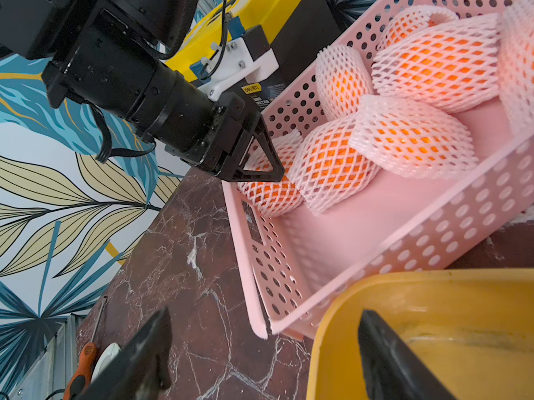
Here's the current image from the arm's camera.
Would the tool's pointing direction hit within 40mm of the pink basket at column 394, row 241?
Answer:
no
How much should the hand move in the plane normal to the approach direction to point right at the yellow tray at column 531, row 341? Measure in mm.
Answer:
right by 153mm, down by 63mm
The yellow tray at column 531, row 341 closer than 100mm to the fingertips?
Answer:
no
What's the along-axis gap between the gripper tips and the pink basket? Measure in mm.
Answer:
~64mm
